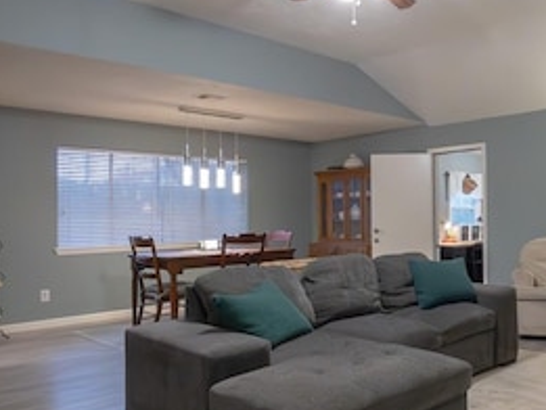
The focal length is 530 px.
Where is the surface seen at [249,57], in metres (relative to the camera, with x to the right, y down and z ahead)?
(-0.12, -1.30, 4.95)

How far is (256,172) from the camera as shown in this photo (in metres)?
7.89

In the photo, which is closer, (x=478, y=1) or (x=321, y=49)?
(x=478, y=1)

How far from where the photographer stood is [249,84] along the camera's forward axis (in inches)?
196

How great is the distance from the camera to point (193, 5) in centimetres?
441

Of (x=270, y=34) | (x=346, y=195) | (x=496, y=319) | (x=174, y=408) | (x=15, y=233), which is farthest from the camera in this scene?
(x=346, y=195)

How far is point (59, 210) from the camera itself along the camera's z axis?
22.0 ft

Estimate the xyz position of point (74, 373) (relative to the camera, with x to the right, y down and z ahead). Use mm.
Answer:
(-1326, 1230, 4476)

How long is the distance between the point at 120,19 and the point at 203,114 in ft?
6.61

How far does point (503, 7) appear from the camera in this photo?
3851 millimetres

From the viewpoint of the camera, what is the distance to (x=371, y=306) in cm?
356

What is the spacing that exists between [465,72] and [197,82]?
8.39 feet

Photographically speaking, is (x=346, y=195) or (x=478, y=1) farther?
(x=346, y=195)

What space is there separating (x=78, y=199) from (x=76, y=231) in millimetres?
349

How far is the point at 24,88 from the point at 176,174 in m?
2.27

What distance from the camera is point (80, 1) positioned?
424 centimetres

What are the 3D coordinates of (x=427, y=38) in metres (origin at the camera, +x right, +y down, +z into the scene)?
(1.45, -1.54, 4.72)

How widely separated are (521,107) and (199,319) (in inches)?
166

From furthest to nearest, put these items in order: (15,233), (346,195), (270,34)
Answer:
(346,195) > (15,233) > (270,34)

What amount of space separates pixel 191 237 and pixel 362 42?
3.70 metres

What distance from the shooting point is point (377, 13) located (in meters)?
4.25

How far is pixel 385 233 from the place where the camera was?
21.7 ft

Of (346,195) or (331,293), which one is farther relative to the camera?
(346,195)
